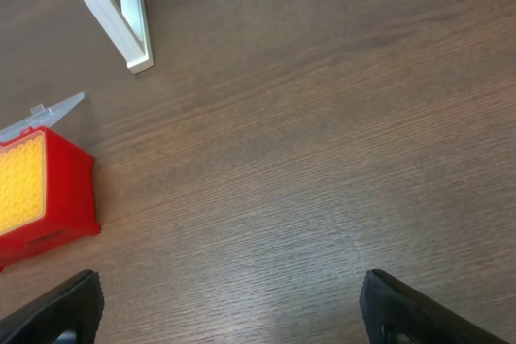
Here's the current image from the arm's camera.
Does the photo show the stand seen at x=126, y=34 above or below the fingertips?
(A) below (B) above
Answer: (B)
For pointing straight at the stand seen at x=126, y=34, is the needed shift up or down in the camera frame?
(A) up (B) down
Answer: (A)
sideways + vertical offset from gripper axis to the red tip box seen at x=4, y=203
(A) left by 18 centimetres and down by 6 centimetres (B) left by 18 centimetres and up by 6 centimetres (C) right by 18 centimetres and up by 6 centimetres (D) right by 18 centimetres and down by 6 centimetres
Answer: (A)
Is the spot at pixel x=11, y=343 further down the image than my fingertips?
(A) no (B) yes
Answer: (B)
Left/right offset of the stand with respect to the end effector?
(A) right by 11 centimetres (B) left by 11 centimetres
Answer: (B)
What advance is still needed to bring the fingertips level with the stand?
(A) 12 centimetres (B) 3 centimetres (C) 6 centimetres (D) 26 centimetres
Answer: (D)
